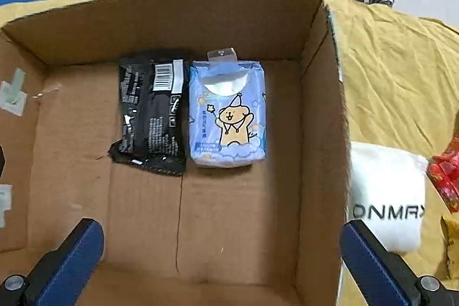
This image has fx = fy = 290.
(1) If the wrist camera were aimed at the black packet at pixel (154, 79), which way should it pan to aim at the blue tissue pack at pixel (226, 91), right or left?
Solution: Right
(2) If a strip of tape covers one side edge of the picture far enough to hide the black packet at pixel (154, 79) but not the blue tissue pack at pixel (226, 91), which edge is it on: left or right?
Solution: Left
